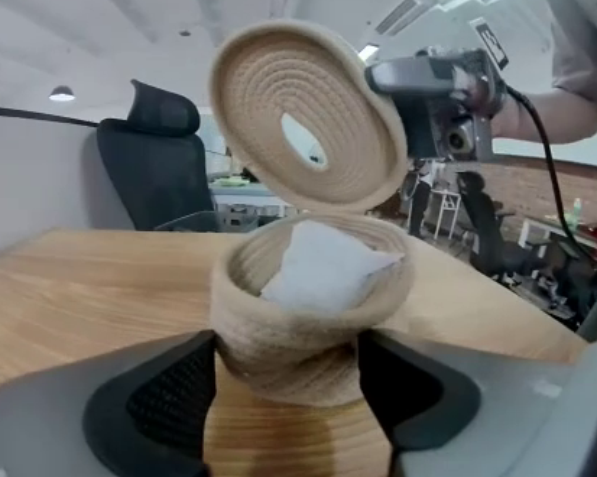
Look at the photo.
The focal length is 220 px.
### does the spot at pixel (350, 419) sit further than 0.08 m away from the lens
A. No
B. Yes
B

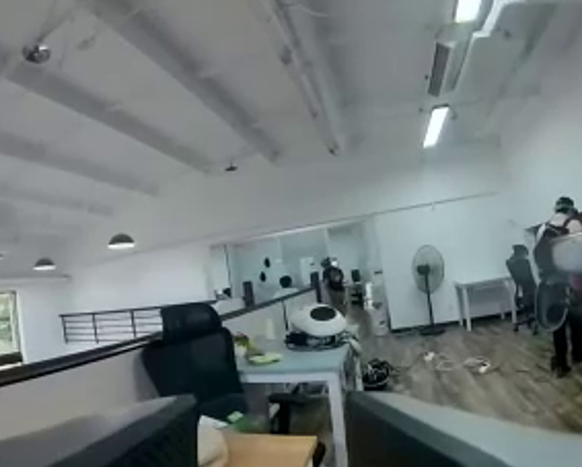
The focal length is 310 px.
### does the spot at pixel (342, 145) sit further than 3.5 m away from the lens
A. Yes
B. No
A

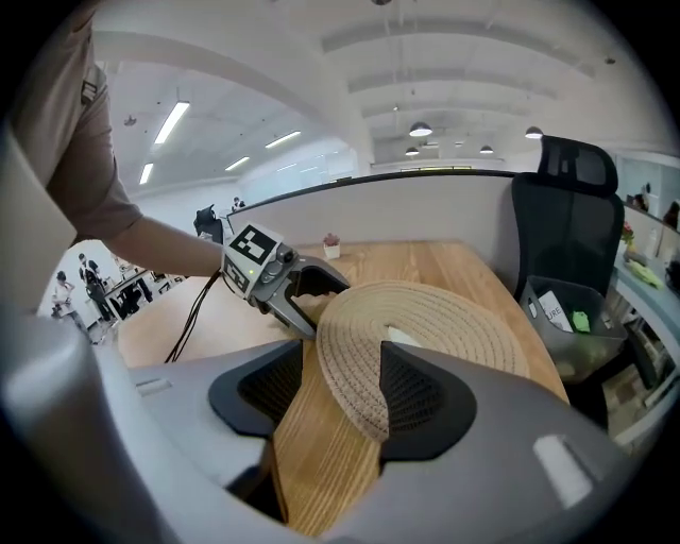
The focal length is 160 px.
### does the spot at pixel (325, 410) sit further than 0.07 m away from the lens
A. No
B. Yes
B

